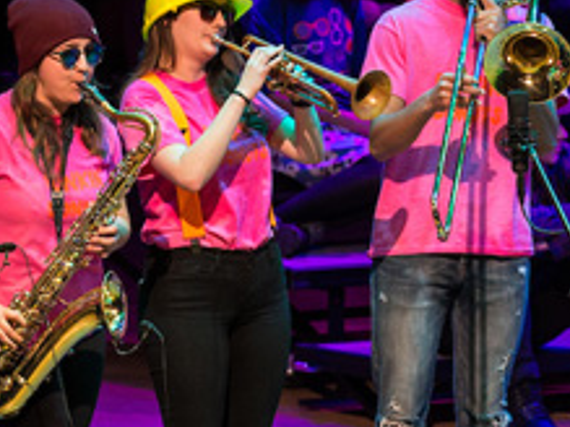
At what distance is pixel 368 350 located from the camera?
16.8 meters

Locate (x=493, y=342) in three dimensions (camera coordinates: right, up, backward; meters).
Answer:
(0.53, -0.33, -11.44)

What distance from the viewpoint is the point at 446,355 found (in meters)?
17.5

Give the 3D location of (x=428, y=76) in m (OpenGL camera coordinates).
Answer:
(0.36, 0.34, -11.31)

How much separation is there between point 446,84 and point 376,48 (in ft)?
2.49

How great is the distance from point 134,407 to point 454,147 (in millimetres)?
6352

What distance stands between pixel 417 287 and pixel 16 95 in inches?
50.9

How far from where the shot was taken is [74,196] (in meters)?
10.5

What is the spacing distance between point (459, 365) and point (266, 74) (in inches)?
45.9

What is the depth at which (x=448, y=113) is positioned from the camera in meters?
11.1

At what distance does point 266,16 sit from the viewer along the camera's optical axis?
17230 mm

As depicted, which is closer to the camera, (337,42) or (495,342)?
(495,342)

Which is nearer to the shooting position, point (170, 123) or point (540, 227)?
point (170, 123)

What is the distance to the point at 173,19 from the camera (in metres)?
11.0

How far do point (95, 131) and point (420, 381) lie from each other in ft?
3.90

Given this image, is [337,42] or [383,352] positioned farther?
[337,42]

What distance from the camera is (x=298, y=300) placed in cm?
2127

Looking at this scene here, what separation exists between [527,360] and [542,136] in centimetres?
489

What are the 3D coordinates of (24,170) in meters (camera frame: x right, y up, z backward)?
(-0.60, 0.10, -10.45)

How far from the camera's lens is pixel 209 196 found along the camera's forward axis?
35.8ft

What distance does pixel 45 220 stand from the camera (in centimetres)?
1047
